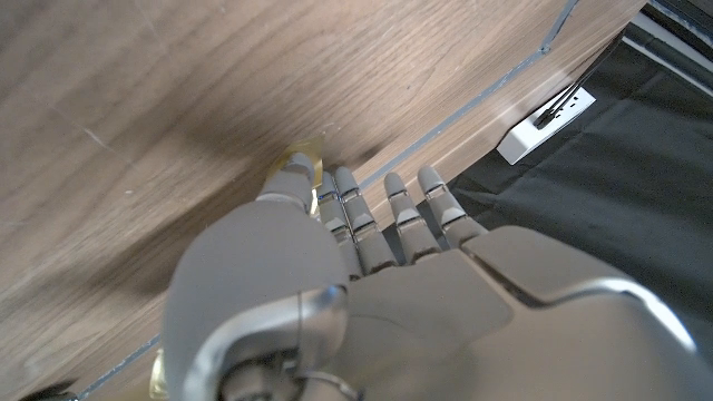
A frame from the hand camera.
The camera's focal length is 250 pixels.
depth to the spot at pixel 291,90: 4.5 inches.
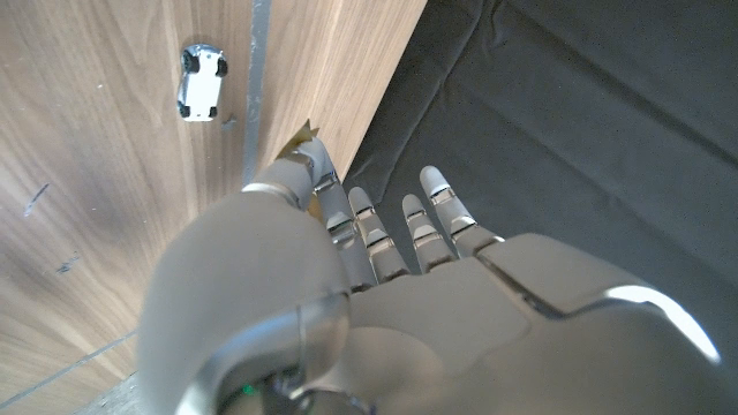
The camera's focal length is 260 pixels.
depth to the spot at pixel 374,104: 19.1 inches.
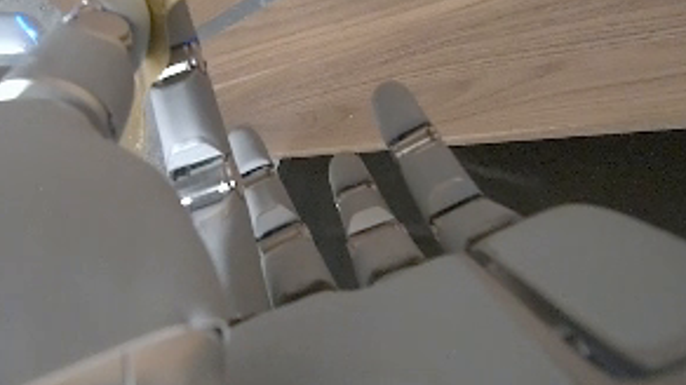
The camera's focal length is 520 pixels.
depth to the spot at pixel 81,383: 1.7 inches.
